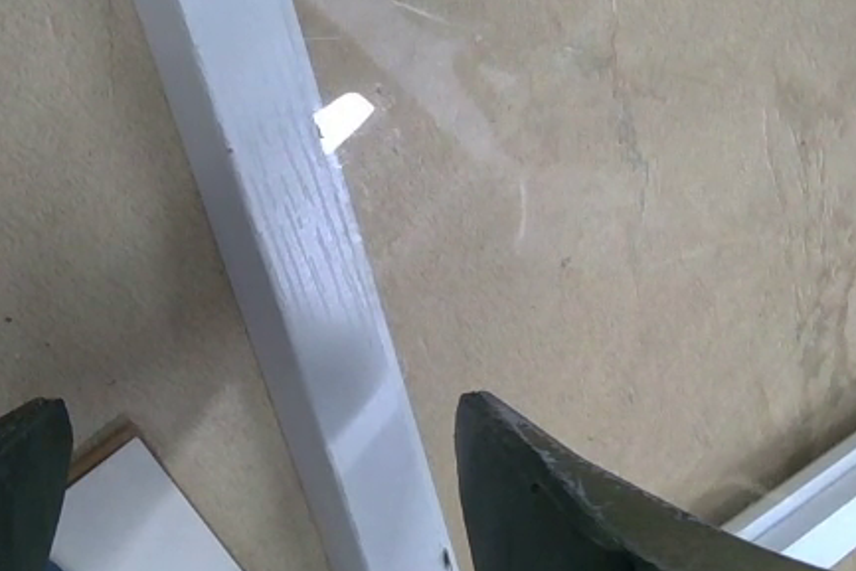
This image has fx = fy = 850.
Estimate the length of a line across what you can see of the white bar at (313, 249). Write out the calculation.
Actual size ≈ 2.8 cm
Edges: (230, 278), (361, 233)
Apparent size = sqrt((361 - 230)^2 + (278 - 233)^2) = 139 px
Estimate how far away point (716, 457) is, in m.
0.25
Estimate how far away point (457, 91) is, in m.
0.19
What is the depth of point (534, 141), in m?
0.20
